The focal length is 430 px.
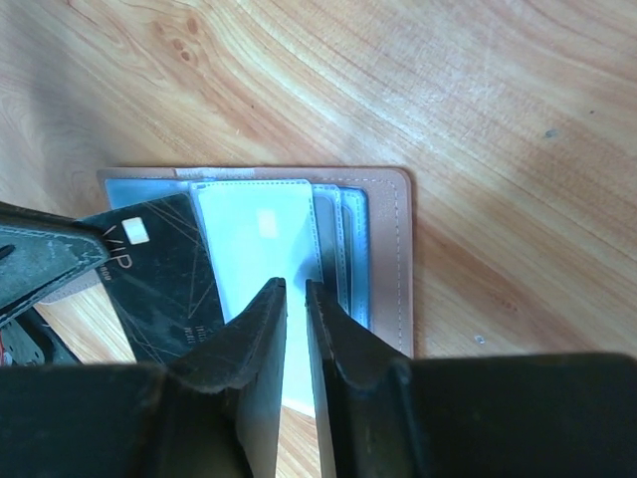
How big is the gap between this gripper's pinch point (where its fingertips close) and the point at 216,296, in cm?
4.4

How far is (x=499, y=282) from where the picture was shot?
12.5 cm

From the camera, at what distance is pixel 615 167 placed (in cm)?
10.0

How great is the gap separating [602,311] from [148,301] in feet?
0.547

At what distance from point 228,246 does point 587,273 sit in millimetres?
118

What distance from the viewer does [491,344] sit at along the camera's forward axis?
13.3cm

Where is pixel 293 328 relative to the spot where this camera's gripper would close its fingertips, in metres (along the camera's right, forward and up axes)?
(0.002, 0.017, -0.017)

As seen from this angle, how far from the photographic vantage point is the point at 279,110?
14.4 cm

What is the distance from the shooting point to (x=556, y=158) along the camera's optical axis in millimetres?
106

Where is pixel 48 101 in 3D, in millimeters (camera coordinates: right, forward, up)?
(-143, 218, 73)

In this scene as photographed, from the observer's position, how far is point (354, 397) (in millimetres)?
44

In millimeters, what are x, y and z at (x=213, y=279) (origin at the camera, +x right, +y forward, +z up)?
(-44, 176, -17)

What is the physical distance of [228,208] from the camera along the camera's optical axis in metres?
0.160

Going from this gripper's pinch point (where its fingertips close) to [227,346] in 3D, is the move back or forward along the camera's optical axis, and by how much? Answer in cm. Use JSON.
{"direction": "back", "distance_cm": 6.3}

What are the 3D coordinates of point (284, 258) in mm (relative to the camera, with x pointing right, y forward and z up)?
(-13, 156, -7)

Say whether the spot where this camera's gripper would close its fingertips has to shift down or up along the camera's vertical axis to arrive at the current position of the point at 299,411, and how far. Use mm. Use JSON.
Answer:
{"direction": "down", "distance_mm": 62}

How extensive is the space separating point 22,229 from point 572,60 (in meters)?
0.189

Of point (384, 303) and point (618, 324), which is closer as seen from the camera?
point (618, 324)

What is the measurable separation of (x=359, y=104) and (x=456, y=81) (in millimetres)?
29

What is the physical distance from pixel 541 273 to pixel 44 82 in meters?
0.243

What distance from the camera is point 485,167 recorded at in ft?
0.379

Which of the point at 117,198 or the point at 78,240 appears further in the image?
the point at 117,198

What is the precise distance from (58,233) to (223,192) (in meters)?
0.070

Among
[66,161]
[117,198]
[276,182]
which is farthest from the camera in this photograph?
[66,161]

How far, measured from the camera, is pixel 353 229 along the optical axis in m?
0.141

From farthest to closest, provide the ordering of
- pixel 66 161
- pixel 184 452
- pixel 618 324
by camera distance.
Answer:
pixel 66 161
pixel 618 324
pixel 184 452
